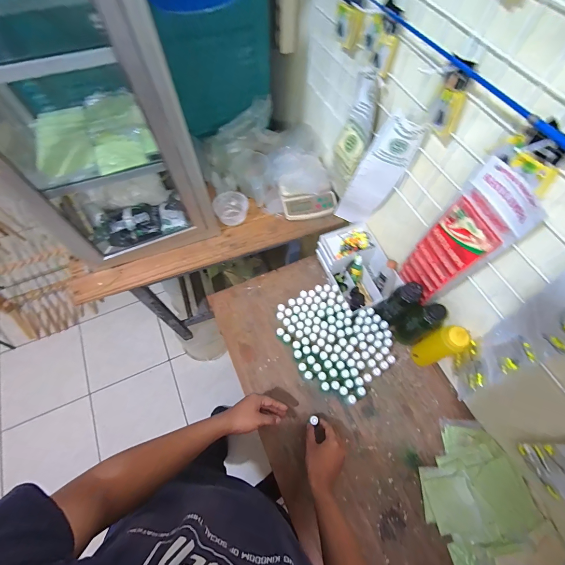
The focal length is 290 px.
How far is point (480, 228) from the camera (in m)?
0.530
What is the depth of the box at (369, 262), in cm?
83.3
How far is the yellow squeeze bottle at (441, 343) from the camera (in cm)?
69.2
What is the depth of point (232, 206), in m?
0.823
